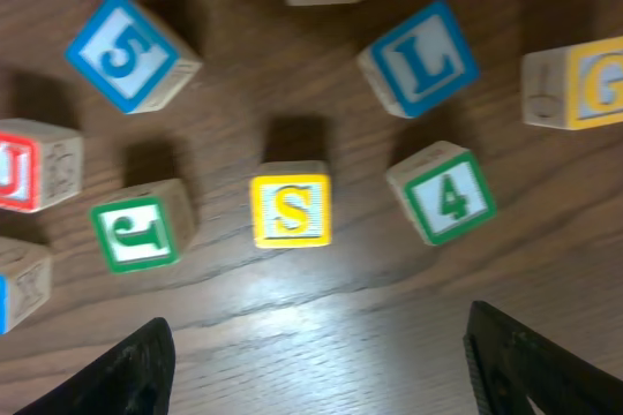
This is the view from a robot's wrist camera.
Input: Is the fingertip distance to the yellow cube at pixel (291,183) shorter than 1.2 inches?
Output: no
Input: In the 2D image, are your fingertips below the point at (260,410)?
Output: no
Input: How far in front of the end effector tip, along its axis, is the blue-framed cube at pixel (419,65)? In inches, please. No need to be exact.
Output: approx. 3 inches
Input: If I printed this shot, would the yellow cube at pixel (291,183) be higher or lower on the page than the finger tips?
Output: higher
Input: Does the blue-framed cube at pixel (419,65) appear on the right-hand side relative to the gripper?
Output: yes
